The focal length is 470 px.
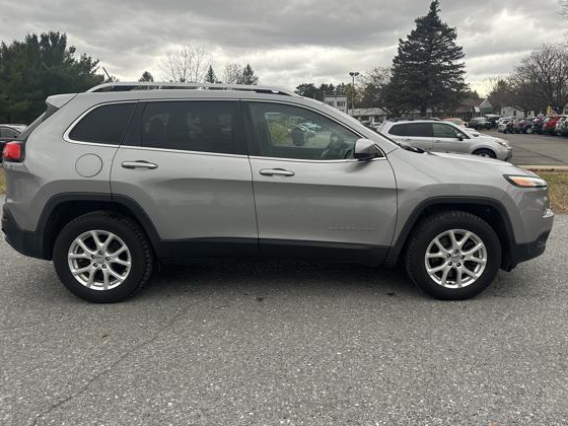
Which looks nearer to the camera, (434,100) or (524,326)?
(524,326)

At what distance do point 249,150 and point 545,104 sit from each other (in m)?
80.9

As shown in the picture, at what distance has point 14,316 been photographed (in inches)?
149

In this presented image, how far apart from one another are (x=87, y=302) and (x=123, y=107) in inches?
66.0

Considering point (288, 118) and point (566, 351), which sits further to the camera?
point (288, 118)

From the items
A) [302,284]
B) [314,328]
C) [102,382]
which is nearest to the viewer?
[102,382]

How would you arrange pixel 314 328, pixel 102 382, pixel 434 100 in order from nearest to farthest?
pixel 102 382, pixel 314 328, pixel 434 100

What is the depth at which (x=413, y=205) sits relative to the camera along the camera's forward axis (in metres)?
3.75

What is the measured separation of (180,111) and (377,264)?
6.83 feet

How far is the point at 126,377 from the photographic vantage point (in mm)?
2867

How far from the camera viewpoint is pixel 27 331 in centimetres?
353

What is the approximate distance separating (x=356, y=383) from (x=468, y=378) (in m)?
0.68

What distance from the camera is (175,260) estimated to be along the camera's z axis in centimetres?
395

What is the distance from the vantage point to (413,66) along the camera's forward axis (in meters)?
61.2

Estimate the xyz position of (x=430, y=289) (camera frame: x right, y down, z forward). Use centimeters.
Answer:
(122, 64, 388)

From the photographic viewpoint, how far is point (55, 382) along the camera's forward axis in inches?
111

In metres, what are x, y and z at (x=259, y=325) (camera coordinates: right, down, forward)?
(-0.19, 0.84, 3.54)

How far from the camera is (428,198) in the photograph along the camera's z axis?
3751 mm

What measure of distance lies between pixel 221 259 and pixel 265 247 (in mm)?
386

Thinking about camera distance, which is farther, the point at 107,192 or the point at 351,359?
the point at 107,192

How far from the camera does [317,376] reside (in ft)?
9.30

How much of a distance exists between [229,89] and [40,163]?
5.42ft

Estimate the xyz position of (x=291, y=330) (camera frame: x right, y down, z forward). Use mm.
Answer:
(56, 860, 3445)
